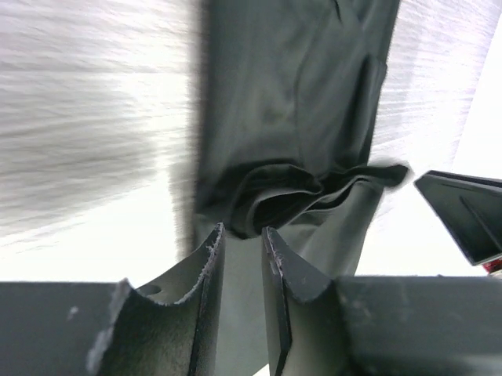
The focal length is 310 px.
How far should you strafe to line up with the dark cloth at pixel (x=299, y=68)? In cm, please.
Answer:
right: 3.9 centimeters
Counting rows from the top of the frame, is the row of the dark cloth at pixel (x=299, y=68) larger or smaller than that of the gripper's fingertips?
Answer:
smaller
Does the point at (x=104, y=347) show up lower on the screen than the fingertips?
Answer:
yes
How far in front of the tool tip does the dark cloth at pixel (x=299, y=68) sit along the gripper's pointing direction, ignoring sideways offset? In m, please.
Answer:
0.128 meters
